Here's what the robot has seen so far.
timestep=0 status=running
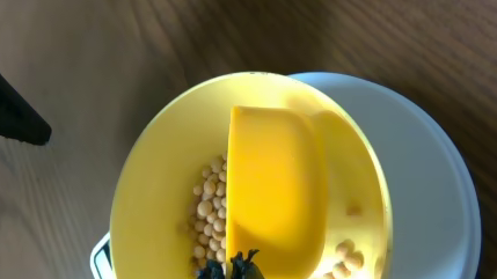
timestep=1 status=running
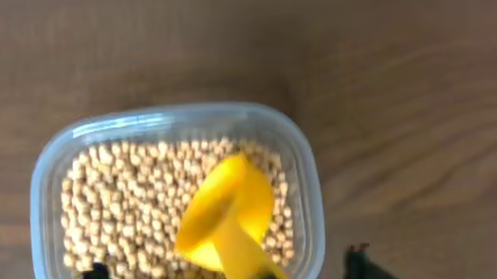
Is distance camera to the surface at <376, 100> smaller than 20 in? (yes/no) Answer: Yes.
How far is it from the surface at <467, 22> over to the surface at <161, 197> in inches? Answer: 11.1
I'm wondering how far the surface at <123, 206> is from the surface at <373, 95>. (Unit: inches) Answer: 8.1
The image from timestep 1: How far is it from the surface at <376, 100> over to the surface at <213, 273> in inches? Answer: 7.2
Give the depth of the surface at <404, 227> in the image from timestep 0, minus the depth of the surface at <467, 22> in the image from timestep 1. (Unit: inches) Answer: -6.6
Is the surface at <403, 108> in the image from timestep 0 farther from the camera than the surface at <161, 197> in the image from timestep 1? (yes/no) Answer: No.
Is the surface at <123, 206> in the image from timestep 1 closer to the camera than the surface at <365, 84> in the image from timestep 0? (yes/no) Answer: No.
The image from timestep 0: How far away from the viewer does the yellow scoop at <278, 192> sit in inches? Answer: 4.5
